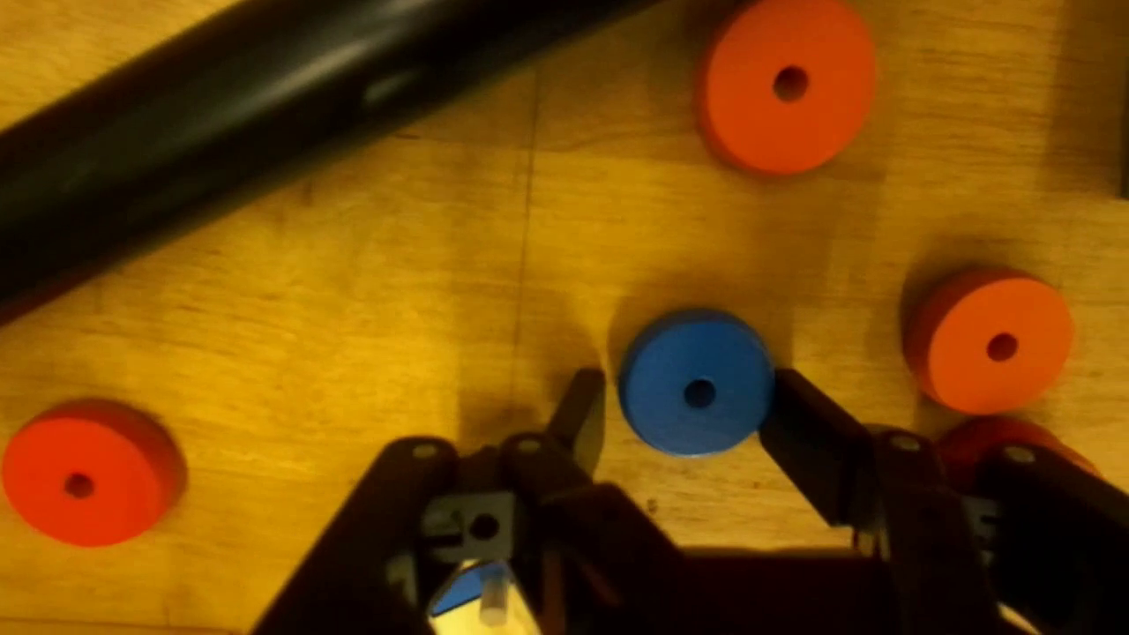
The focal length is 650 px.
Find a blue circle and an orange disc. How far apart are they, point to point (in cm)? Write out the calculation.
Blue circle: pixel (695, 377), depth ~ 15.2 cm
Orange disc: pixel (786, 86), depth ~ 13.5 cm
Gap in the image plane ~ 6.4 cm
Depth gap = 15.2 - 13.5 = 1.7 cm
Total distance = sqrt(gap in the image plane**2 + depth gap**2) = sqrt(6.4**2 + 1.7**2) = 6.6 cm
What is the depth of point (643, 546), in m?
0.088
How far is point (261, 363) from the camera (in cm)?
15.6
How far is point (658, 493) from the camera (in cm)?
17.3
